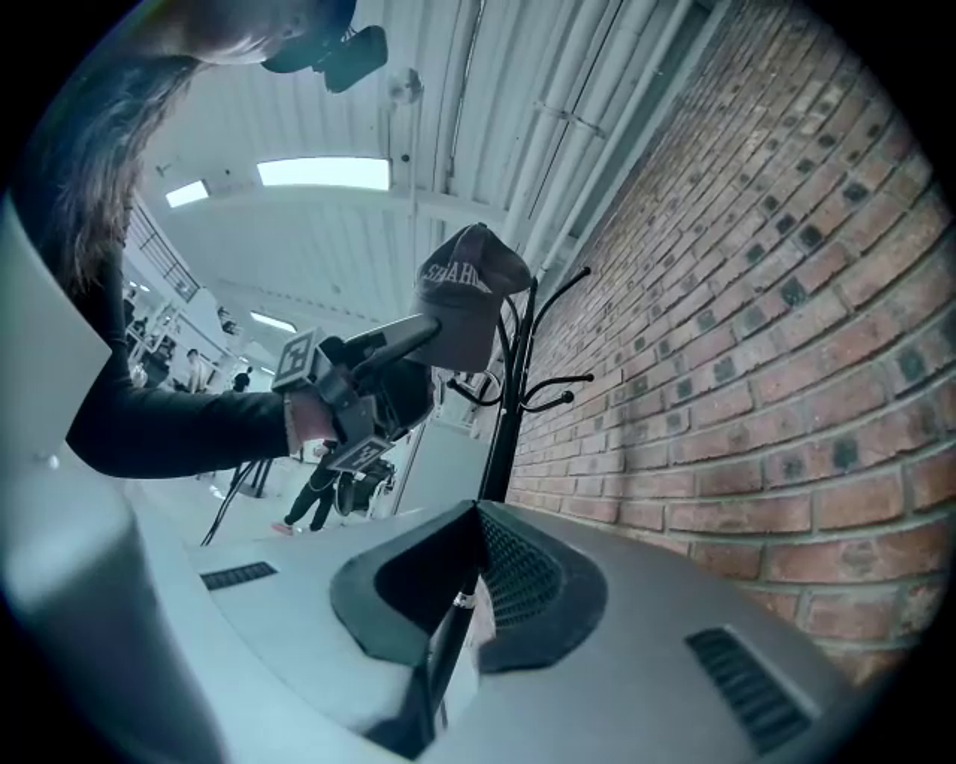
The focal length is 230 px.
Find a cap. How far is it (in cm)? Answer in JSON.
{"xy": [465, 293], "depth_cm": 25.2}
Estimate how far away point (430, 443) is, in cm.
143.4
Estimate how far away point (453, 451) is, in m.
1.443
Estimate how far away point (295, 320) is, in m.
3.243
